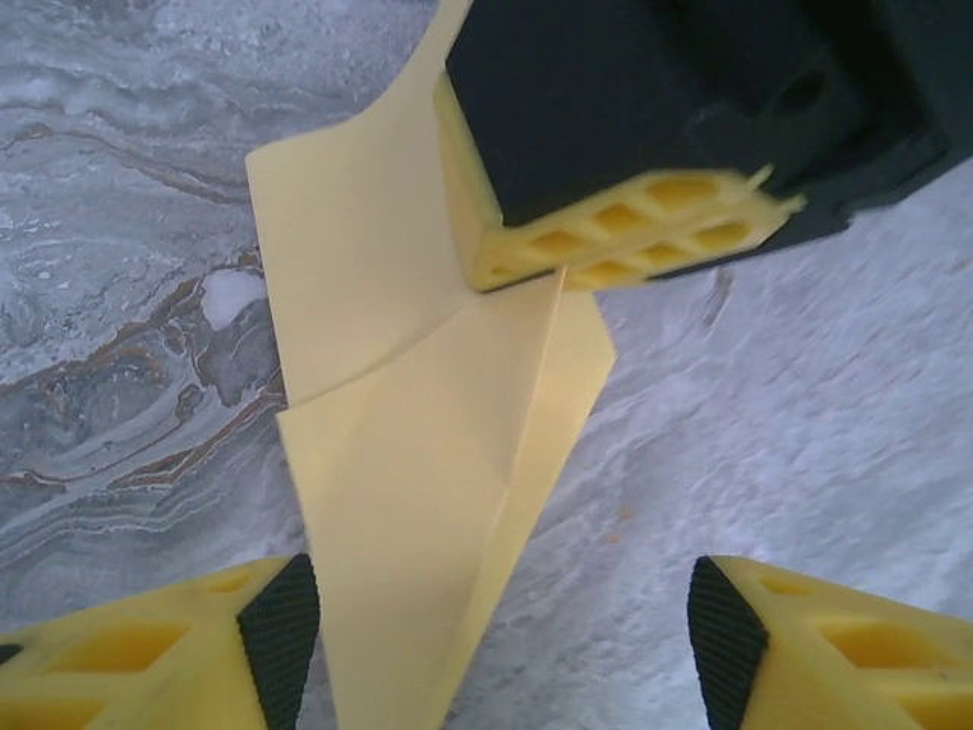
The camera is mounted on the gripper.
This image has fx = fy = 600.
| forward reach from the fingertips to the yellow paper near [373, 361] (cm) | 8.4 |
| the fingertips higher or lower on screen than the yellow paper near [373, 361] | lower |
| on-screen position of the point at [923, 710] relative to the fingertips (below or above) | below |
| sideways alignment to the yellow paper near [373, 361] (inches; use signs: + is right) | -1.4 |
